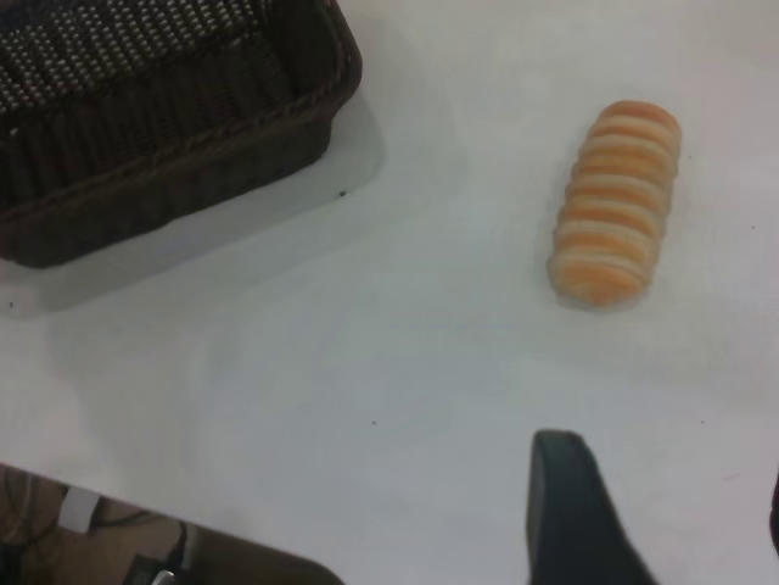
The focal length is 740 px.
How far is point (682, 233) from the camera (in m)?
0.485
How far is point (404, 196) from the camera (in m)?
0.521
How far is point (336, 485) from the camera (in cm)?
43.8
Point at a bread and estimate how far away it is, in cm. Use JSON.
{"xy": [615, 201], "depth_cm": 45.7}
